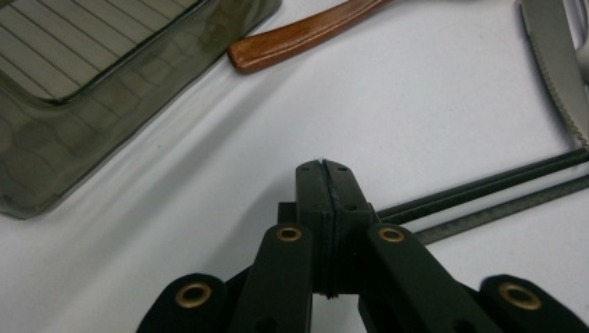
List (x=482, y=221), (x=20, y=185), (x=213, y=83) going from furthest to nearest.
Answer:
1. (x=213, y=83)
2. (x=482, y=221)
3. (x=20, y=185)

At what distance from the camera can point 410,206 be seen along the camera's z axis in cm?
12.1

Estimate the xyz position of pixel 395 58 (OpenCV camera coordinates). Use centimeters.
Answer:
(5.0, -5.3, 14.9)

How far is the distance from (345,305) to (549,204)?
98 mm

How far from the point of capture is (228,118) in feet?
0.441

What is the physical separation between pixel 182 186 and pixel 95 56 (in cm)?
7.8

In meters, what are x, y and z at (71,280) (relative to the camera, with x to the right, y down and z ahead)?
(-0.082, 0.042, 0.110)

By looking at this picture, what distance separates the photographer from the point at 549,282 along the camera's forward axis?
11.3 cm

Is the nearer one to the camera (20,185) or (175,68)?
(20,185)

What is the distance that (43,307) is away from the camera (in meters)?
0.106

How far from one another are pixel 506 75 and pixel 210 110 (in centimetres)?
14.3

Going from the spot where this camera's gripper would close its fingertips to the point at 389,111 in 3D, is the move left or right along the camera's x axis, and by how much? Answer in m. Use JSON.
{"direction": "right", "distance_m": 0.034}

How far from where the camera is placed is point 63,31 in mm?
144

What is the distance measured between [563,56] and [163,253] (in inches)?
7.99

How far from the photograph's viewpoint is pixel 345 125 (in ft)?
0.442

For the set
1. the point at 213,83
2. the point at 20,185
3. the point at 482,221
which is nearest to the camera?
the point at 20,185

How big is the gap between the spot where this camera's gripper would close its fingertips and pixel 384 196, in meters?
0.029

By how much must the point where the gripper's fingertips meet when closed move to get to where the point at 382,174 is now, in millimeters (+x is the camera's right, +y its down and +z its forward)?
(27, -4, 13)

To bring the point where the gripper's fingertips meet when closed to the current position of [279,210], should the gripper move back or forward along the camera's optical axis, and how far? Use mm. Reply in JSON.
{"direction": "back", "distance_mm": 25}

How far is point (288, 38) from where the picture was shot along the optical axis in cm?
14.4

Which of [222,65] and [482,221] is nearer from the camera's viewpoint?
[482,221]

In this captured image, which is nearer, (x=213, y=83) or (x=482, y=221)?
(x=482, y=221)

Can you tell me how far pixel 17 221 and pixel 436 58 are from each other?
0.196 metres

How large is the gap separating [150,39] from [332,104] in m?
0.077

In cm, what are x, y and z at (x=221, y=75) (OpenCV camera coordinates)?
(-3.5, -4.3, 14.2)

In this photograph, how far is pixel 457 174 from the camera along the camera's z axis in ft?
0.419

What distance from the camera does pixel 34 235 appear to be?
11.5cm
